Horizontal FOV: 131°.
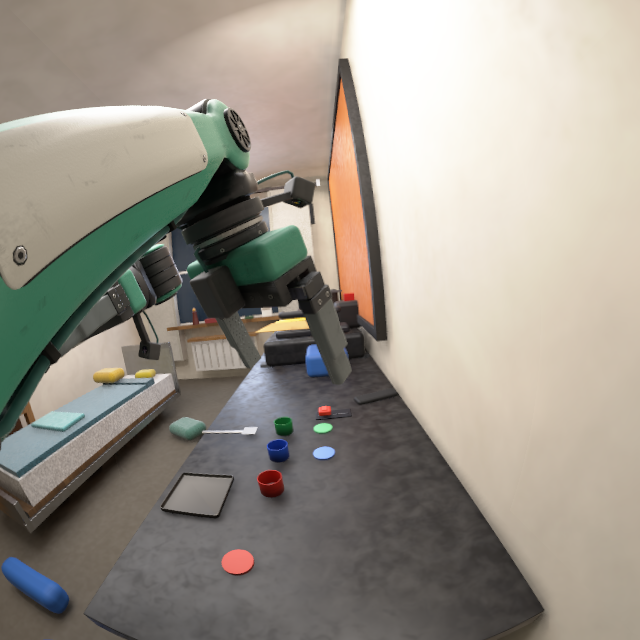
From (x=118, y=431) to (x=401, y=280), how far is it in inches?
89.13

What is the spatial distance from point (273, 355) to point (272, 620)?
1.466m

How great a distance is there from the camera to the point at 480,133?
33.5cm

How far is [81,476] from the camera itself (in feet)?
3.799

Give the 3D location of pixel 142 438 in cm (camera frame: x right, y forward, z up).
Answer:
(-170.0, 215.3, -113.5)

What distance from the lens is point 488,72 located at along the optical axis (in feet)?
0.820

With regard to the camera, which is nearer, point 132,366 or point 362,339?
point 362,339

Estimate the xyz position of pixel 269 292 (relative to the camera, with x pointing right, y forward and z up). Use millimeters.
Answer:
(-35, 192, 19)

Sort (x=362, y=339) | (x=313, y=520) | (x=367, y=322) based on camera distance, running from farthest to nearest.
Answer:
(x=362, y=339)
(x=367, y=322)
(x=313, y=520)

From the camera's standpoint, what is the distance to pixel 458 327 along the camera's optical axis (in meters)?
0.550

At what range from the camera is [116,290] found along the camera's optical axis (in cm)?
22.0

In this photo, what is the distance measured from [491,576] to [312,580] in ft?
0.999

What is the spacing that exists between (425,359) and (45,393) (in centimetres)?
338.5

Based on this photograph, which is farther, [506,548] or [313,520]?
[313,520]

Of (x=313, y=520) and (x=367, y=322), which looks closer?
(x=313, y=520)

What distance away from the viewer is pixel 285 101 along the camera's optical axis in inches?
67.08

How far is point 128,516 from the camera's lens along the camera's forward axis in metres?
1.147

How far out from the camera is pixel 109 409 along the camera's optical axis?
65.89 inches

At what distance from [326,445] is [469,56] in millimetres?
995

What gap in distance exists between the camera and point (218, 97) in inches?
58.87

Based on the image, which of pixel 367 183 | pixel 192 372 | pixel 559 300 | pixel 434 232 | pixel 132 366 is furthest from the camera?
pixel 192 372

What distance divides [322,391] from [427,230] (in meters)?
0.843

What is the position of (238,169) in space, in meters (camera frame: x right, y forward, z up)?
(-0.062, 0.186, 0.114)
